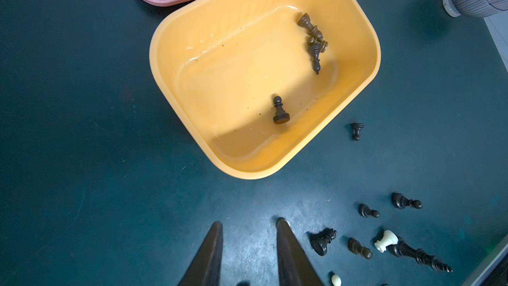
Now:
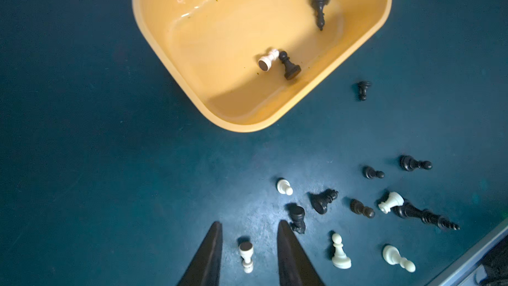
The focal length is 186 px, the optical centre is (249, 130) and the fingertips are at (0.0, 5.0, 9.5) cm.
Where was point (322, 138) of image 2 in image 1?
[320, 177]
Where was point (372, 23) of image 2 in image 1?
[365, 76]
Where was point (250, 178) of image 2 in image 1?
[251, 218]
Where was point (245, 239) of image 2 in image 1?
[245, 284]
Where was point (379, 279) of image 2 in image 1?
out of view
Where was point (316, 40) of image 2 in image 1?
[313, 83]
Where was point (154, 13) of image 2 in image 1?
[167, 58]
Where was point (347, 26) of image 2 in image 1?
[341, 73]
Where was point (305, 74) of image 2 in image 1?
[305, 115]
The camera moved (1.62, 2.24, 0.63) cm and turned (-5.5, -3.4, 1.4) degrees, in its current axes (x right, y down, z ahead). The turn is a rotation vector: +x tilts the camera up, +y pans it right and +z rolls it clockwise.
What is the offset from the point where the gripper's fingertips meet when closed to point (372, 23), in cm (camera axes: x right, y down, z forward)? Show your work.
In image 1: (365, 76)
Lens distortion: small, but non-square pixels can throw off triangulation
Depth: about 20.0 cm
Right of the camera: about 13.2 cm
Down from the camera: about -10.8 cm
Offset = (right, down, depth) - fingertips = (13.2, -10.8, 20.0) - (0.0, 5.0, 9.5) = (13.2, -15.8, 10.5) cm
Between the fingers? no
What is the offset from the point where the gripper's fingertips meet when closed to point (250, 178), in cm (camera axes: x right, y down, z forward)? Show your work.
In image 1: (251, 218)
Lens distortion: small, but non-square pixels can throw off triangulation
Depth: about 22.1 cm
Right of the camera: about 0.2 cm
Down from the camera: about 5.3 cm
Offset = (right, down, depth) - fingertips = (0.2, 5.3, 22.1) - (0.0, 5.0, 9.5) = (0.2, 0.3, 12.6) cm
Between the fingers? no
